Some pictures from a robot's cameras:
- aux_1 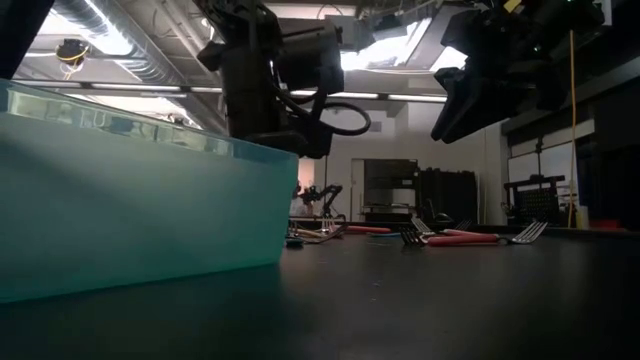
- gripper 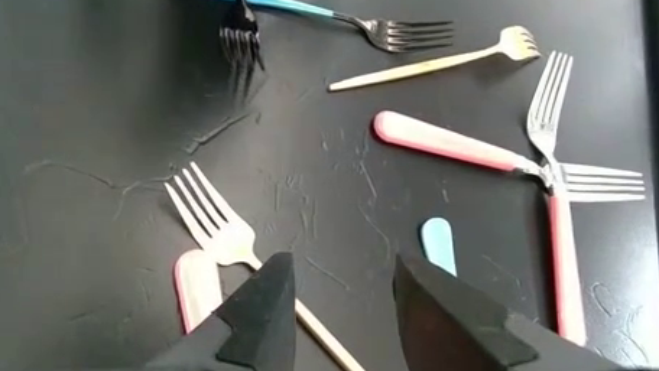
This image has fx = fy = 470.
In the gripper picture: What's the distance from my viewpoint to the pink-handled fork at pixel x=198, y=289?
about 20.6 cm
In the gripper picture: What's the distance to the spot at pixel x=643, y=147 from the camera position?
about 38.6 cm
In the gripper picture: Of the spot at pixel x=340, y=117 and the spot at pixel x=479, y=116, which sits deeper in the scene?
the spot at pixel x=479, y=116
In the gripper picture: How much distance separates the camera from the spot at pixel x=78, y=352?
about 18.3 cm
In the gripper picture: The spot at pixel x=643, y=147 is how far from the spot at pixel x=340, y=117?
about 26.5 cm
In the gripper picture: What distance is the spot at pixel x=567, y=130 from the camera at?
about 35.3 cm
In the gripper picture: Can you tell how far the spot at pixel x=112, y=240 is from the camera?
about 20.1 cm
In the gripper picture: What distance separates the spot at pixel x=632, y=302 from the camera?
about 32.9 cm
